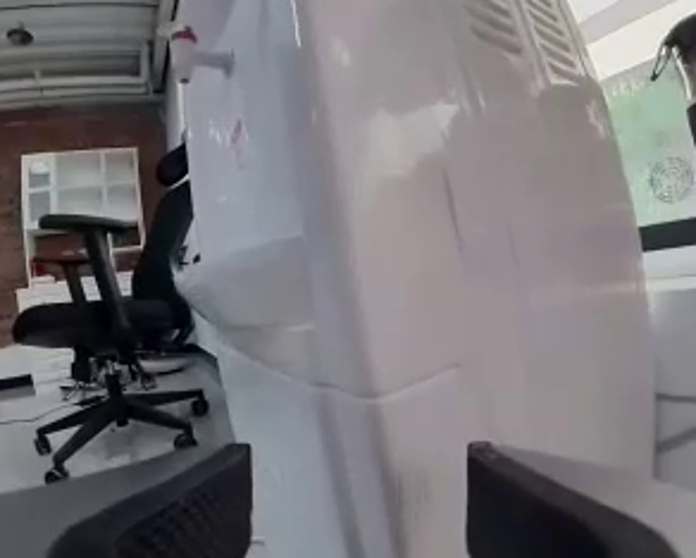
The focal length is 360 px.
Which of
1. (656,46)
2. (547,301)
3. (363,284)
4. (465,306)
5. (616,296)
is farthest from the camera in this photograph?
(656,46)

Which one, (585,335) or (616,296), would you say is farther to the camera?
(616,296)

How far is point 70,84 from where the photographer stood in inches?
96.00

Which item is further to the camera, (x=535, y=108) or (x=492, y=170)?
(x=535, y=108)

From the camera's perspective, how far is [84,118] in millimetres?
2760

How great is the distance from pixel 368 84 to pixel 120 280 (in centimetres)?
318.5

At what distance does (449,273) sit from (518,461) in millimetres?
69

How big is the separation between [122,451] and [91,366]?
12.13 inches

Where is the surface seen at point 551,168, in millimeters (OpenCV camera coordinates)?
(110, -60, 175)

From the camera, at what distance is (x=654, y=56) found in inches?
17.10

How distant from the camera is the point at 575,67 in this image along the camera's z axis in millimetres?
213

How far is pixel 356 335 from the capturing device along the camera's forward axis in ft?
0.361

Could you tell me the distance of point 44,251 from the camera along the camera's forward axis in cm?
250.7

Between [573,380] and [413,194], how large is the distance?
0.442 ft

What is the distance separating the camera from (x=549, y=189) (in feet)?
0.561

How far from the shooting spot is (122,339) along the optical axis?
0.957 metres

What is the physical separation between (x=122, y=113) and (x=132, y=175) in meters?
0.717

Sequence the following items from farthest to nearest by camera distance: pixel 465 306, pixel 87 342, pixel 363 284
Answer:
pixel 87 342
pixel 465 306
pixel 363 284

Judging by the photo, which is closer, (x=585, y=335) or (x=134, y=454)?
(x=585, y=335)

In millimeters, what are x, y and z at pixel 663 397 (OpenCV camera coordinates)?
(270, 103, 244)

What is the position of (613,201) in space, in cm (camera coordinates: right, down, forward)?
(18.5, -5.3, 21.5)

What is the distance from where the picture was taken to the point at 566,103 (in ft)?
0.642

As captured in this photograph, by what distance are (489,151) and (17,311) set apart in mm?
3708
